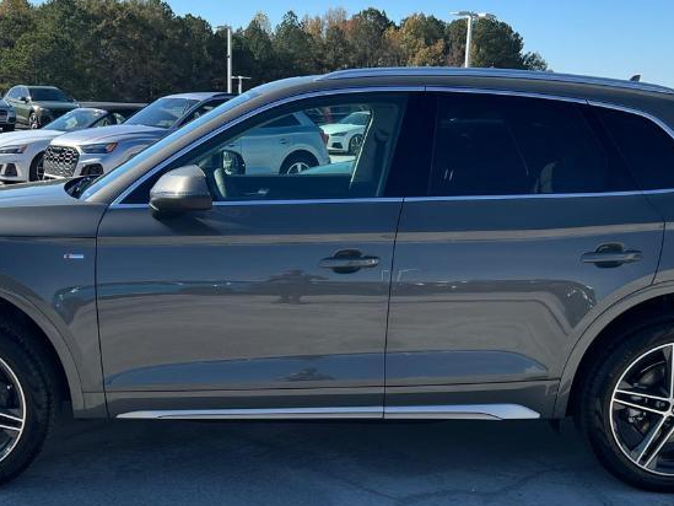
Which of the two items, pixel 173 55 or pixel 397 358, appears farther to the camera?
pixel 173 55

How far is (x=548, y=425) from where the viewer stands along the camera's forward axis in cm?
534

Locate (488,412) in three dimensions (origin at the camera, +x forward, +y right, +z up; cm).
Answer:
(415, 67, -71)

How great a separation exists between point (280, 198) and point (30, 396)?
1381mm

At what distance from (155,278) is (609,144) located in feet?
6.87

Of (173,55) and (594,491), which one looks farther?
(173,55)

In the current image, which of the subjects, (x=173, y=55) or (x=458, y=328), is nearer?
(x=458, y=328)

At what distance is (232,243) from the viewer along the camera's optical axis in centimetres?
398

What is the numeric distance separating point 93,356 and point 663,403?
2.55 m

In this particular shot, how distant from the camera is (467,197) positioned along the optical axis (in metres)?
4.13

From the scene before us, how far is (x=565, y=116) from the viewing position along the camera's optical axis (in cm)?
431

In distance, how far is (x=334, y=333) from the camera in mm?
4024

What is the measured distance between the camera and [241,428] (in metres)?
5.06

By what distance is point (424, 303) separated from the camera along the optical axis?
159 inches

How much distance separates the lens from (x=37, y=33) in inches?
2531

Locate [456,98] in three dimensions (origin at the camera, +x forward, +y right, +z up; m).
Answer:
(4.26, 0.53, 0.68)

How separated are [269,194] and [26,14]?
71.4 metres

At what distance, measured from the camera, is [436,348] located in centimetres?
407

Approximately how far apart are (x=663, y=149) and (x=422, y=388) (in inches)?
60.2

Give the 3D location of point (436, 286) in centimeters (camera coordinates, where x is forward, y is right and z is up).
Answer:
(403, 42, -15)

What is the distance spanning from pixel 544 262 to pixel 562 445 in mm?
1345
